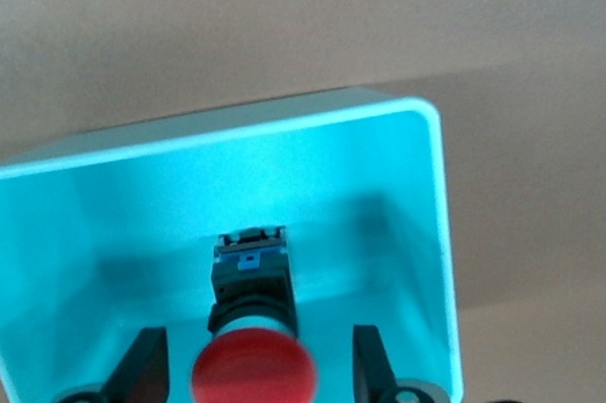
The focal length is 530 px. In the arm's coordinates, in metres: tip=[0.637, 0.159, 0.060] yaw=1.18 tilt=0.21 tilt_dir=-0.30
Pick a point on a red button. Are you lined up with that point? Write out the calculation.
Red button: at (254, 375)
Spot straight below the gripper: (260, 352)
Gap right in the image ≈ -0.001 m
Gap up in the image ≈ 0.002 m
Image right, in the arm's axes = (cos(yaw), sin(yaw)) = (cos(1.18), sin(1.18)) = (0.381, 0.925)
Image up, in the arm's axes = (-sin(yaw), cos(yaw)) = (-0.925, 0.381)
Move = gap right × image right + gap up × image up = -0.001 × (0.381, 0.925) + 0.002 × (-0.925, 0.381) = (-0.002, 0.000) m
Target = tip + move = (0.637, 0.159) + (-0.002, 0.000) = (0.635, 0.159) m
Distance to move = √((-0.002)² + 0.000²) = 0.002 m
Lined up (within 0.02 m)? 0.002 < 0.02, so yes
